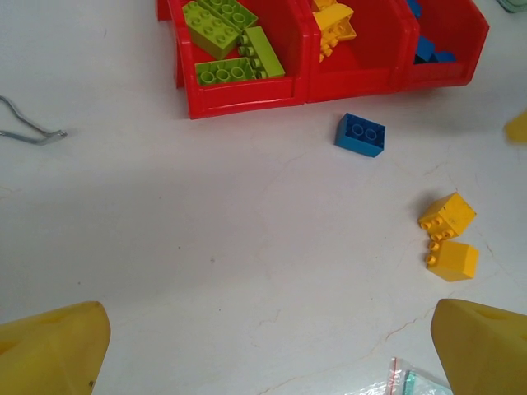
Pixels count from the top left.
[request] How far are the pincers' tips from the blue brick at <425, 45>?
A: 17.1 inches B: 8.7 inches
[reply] A
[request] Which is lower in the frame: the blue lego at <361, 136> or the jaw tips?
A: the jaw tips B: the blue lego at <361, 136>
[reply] A
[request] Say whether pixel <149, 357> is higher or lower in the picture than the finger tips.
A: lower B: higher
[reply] A
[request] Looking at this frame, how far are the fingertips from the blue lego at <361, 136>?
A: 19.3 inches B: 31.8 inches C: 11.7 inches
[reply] C
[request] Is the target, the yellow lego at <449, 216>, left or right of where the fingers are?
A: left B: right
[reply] B
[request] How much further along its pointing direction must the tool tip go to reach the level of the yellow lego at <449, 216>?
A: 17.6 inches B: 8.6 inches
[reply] B
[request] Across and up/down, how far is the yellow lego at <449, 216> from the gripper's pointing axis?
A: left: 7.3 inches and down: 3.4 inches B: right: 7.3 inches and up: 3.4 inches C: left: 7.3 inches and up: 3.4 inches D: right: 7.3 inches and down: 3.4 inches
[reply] D
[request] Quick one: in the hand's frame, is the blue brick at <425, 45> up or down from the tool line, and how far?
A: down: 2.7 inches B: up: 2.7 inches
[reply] B
